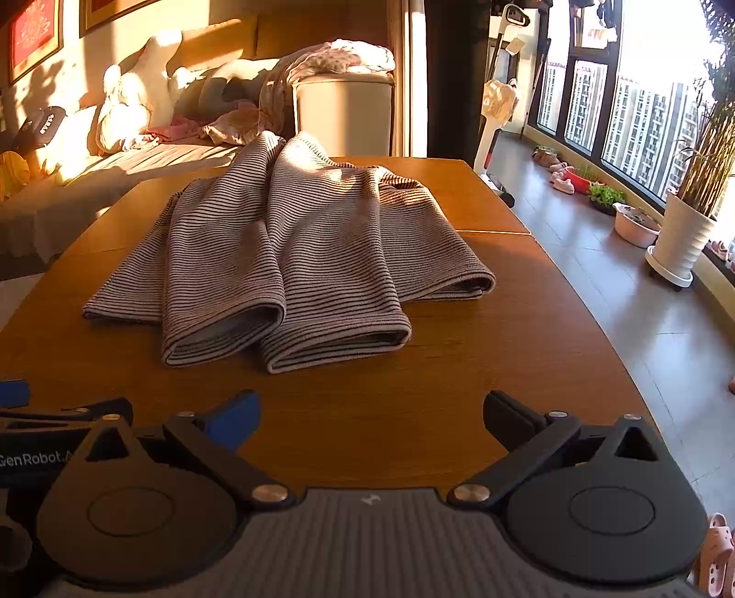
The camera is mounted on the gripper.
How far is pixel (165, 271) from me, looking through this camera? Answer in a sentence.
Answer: Seen from the camera, pixel (165, 271) lies at a depth of 254 mm.
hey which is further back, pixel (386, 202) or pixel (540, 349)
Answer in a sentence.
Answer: Of pixel (386, 202) and pixel (540, 349), the one sitting further away is pixel (386, 202).
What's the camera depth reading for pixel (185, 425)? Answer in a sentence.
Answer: Seen from the camera, pixel (185, 425) lies at a depth of 78 mm.
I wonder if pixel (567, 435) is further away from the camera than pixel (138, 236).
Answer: No.
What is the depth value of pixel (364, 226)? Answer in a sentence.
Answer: From the viewpoint of this photo, pixel (364, 226) is 295 mm away.
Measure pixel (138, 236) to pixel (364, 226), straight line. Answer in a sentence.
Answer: In the real scene, pixel (138, 236) and pixel (364, 226) are separated by 275 mm, point to point.
